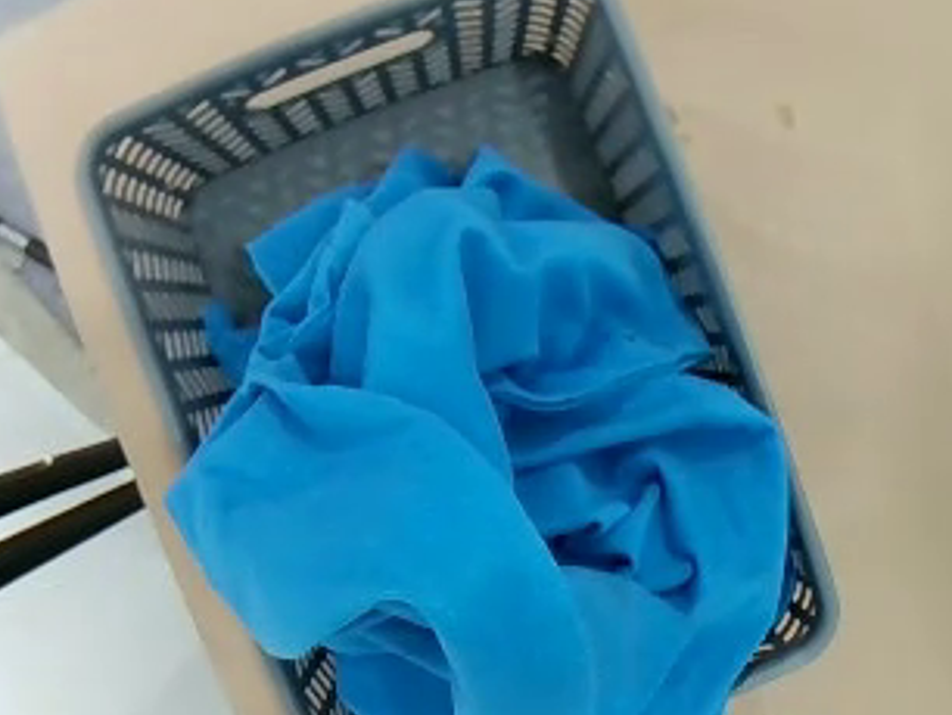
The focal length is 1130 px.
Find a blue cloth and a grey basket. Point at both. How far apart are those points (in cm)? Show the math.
Blue cloth: pixel (471, 480), depth ≈ 31.2 cm
Grey basket: pixel (514, 60), depth ≈ 52.5 cm
Difference across the image ≈ 19.7 cm
Depth difference = 52.5 - 31.2 = 21.3 cm
Straight-line distance = √(difference across the image² + depth difference²) = √(19.7² + 21.3²) = 29.0 cm
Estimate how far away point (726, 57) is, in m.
0.534
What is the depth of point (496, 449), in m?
0.351
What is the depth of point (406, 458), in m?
0.324
